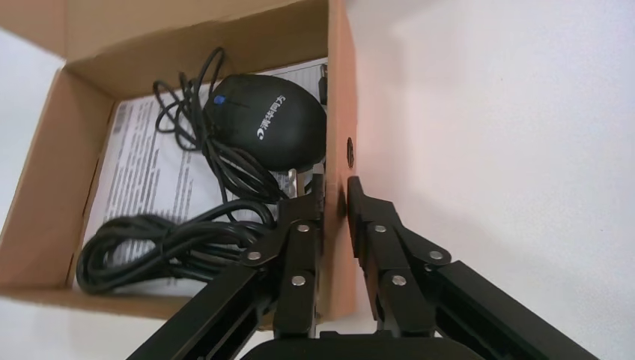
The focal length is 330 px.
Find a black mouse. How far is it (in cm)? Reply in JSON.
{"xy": [267, 116], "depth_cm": 19.5}
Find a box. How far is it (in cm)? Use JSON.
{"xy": [129, 41], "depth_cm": 23.8}
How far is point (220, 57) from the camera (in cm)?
24.1
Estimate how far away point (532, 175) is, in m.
0.17
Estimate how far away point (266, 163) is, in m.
0.20
